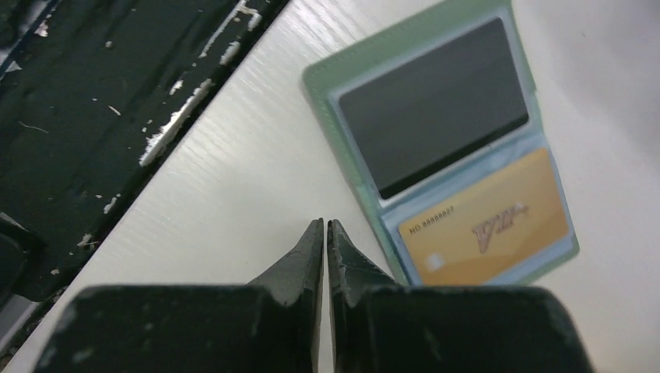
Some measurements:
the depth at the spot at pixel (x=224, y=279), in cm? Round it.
16 cm.
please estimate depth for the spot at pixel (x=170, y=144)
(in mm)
146 mm.
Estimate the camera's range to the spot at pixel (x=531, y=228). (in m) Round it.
0.18 m.
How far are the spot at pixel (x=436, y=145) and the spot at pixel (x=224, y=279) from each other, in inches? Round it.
5 in.
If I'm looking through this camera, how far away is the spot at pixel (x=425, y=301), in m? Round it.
0.03 m.
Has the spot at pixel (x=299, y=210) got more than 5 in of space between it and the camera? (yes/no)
Yes.
